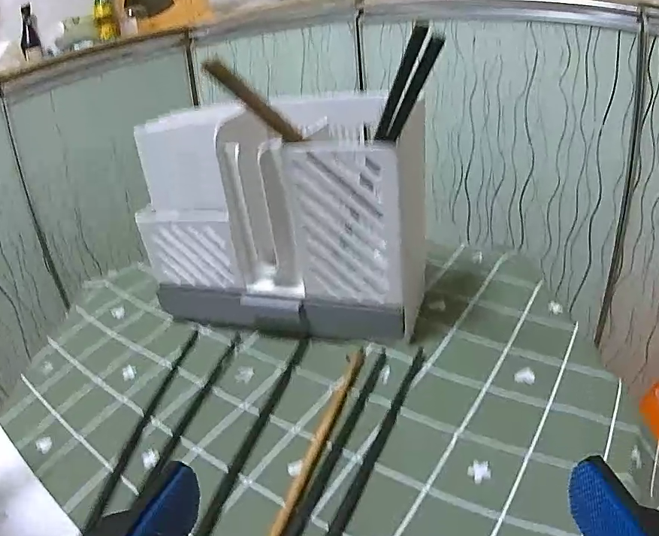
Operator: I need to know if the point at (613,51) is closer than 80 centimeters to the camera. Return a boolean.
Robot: true
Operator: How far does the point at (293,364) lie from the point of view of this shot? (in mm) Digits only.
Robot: 354
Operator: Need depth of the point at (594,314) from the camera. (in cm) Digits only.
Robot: 67.4
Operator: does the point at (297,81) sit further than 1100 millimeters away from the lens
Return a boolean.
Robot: false
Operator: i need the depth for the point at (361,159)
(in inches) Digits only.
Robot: 11.5
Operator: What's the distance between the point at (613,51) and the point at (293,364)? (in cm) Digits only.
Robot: 57.3
